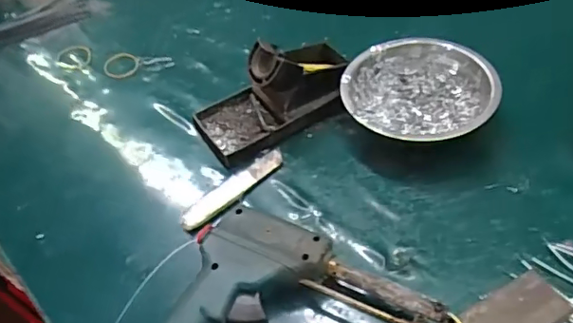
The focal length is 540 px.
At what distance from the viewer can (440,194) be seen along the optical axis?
0.422 m

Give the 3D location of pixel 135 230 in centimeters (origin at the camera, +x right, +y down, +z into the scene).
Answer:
(-12.1, 5.5, 42.9)

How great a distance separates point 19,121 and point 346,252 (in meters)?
0.367

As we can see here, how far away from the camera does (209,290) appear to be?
354mm

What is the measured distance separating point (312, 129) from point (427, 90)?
0.112 meters

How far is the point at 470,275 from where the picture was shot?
0.371 metres

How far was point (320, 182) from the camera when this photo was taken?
0.439m

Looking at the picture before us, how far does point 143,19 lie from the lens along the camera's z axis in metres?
0.627

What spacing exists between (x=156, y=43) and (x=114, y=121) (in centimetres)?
12.4

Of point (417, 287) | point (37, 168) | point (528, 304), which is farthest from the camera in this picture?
point (37, 168)

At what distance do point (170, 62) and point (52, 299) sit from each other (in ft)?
0.925

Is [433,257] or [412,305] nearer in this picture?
[412,305]

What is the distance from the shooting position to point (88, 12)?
2.126ft

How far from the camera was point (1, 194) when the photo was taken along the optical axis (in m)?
0.452

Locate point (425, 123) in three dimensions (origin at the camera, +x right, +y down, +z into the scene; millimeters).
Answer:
(119, -32, 461)

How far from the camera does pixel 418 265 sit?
380 millimetres

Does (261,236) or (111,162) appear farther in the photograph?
(111,162)

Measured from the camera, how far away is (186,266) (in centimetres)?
40.1

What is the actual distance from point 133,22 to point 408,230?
413 mm

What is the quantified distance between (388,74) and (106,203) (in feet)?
0.909

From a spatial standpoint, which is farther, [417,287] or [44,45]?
[44,45]

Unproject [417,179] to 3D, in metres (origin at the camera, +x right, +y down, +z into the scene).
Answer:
(0.107, 0.014, 0.436)

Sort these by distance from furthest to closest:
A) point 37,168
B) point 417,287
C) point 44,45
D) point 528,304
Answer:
point 44,45
point 37,168
point 417,287
point 528,304
